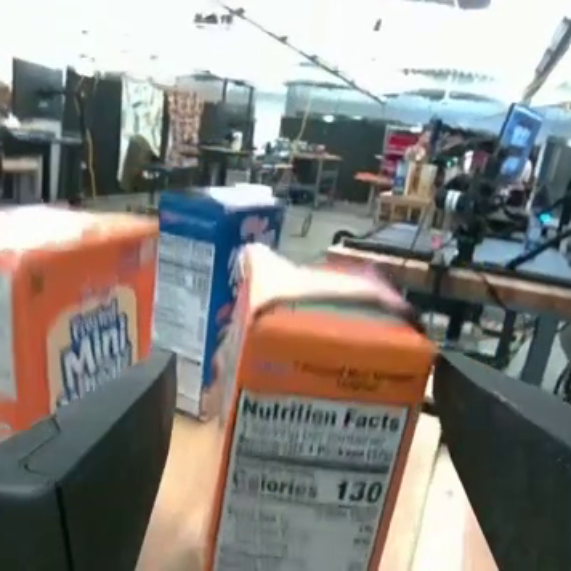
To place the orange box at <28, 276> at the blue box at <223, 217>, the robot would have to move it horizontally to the right in the image.
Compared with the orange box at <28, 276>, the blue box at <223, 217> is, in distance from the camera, farther.
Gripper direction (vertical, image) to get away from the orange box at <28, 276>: down.
